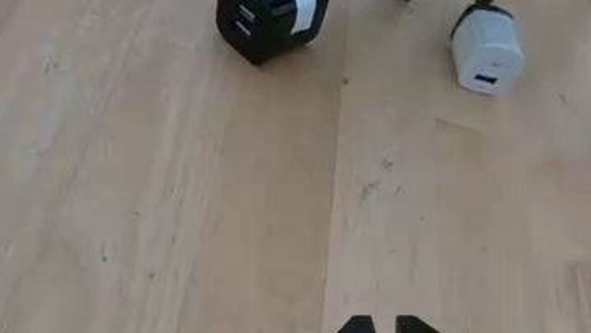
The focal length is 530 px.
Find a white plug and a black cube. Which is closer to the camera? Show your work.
White plug: pixel (487, 46), depth ~ 26.5 cm
Black cube: pixel (272, 4), depth ~ 22.0 cm
Depths: 22.0 < 26.5
Closer: black cube
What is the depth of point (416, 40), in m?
0.292
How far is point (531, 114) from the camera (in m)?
0.289
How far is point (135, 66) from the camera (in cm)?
21.9
